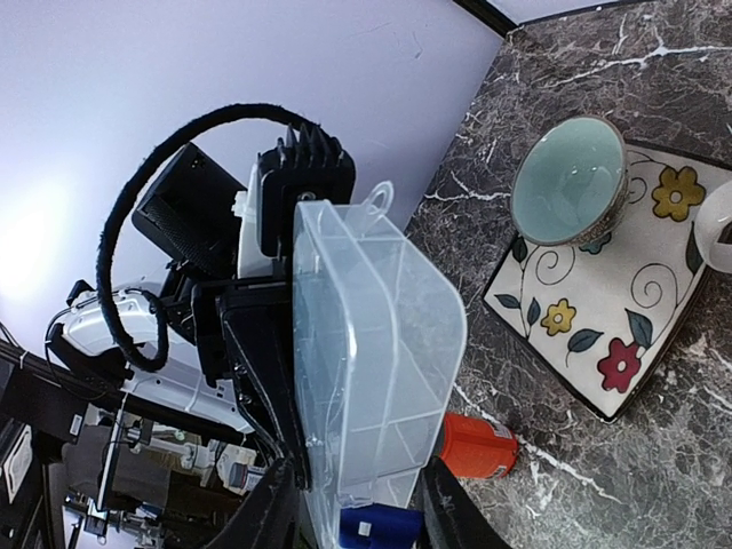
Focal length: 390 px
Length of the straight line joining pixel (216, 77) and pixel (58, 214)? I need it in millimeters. It's about 374 millimeters.
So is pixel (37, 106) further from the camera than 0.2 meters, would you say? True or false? true
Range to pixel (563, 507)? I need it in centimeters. Somewhere near 23.7 centimeters.
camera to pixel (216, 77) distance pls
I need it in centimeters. 55.6 centimeters.
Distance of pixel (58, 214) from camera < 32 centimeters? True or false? false
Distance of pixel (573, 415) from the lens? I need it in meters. 0.268 meters.
